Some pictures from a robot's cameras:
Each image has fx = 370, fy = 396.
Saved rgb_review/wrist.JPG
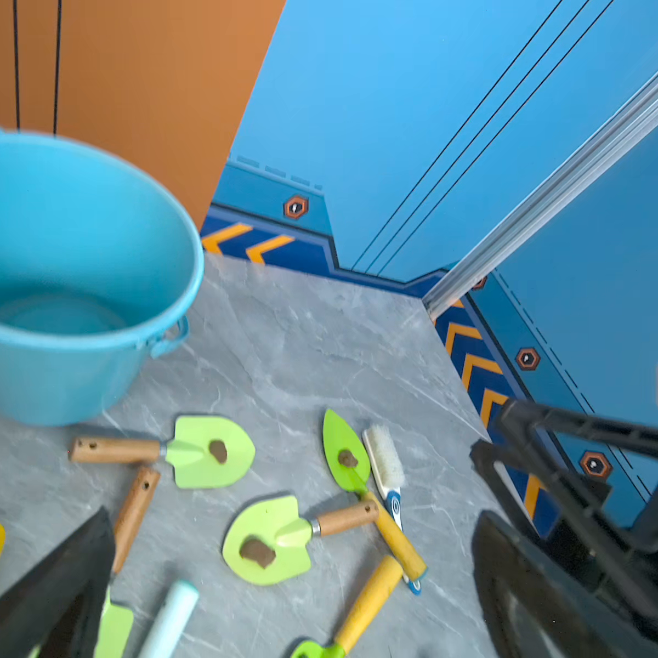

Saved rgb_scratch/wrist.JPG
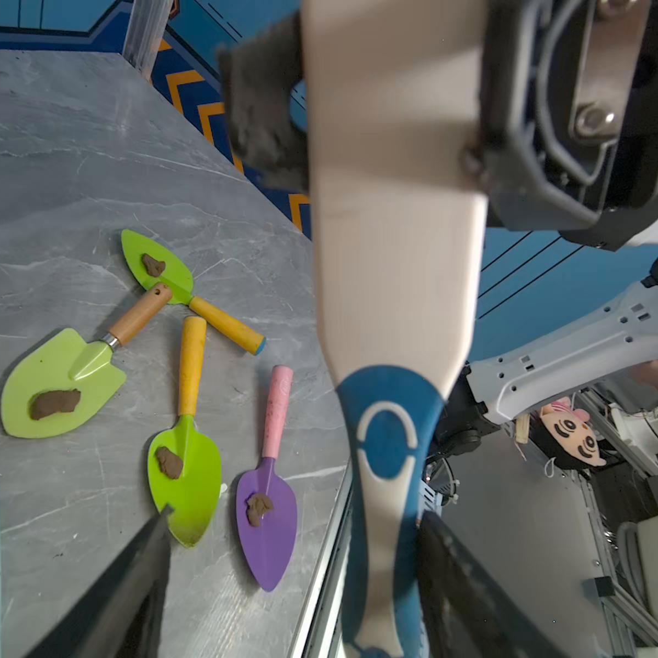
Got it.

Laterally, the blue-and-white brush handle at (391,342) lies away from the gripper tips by nineteen millimetres right.
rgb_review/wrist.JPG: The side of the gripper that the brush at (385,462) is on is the right.
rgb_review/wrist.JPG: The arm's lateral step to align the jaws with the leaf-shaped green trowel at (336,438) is fifty-seven millimetres right.
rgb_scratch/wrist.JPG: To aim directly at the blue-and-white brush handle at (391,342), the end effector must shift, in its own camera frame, up.
